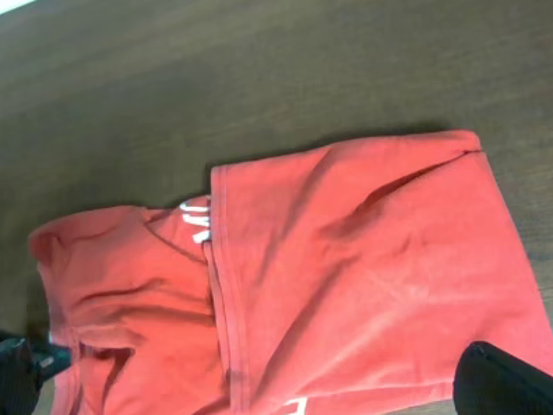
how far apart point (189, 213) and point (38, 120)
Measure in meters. 0.235 meters
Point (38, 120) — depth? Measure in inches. 19.5 inches
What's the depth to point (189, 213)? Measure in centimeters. 40.7 centimeters
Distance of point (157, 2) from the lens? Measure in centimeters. 49.5 centimeters
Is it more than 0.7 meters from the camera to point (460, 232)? no
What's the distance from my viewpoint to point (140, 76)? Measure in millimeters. 478 millimeters
